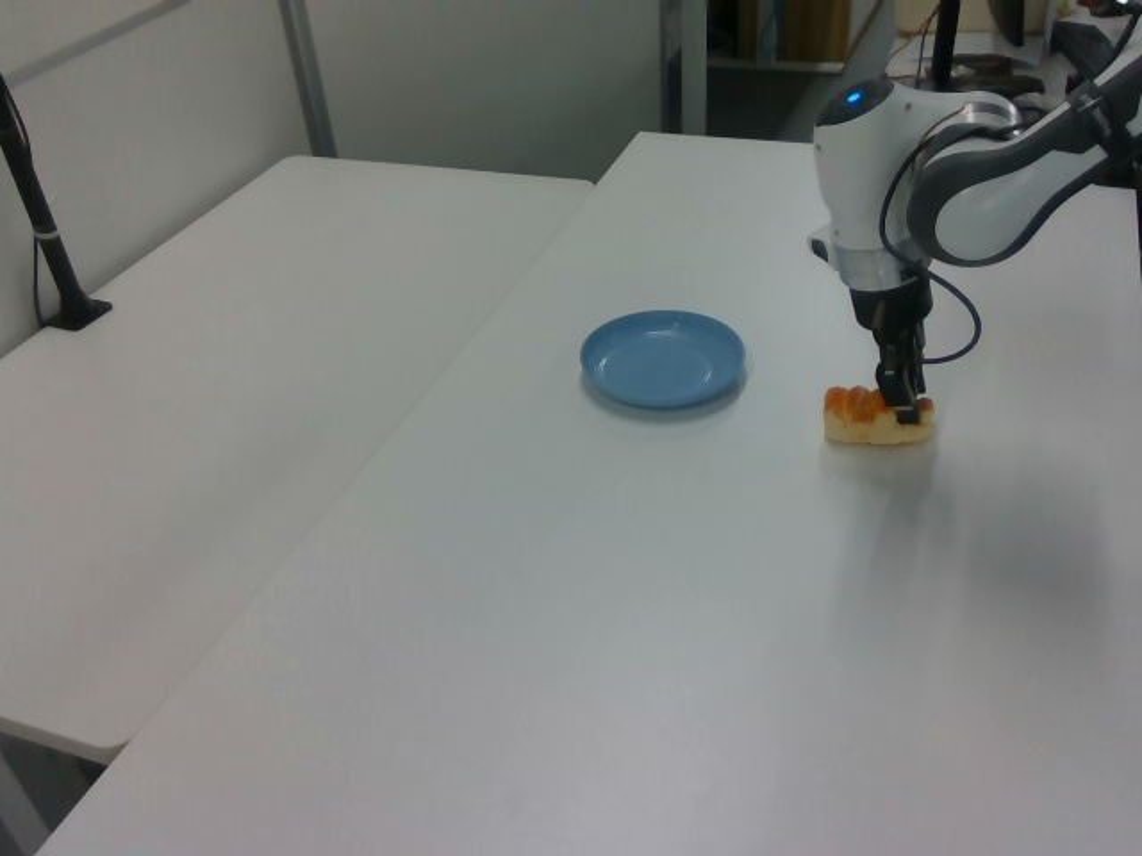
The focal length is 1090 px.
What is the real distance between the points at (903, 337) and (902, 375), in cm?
4.0
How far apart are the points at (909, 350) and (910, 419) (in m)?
0.08
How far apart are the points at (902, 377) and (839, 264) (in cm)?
12.4
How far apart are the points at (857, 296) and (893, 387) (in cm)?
9.8
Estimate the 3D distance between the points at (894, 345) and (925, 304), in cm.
4.8
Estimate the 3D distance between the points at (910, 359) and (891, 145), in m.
0.24
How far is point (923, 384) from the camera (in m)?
1.16
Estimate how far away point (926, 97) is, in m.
0.94
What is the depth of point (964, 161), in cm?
86.1
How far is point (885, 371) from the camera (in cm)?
105.8
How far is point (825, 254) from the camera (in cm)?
107.7
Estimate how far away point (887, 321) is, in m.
1.05
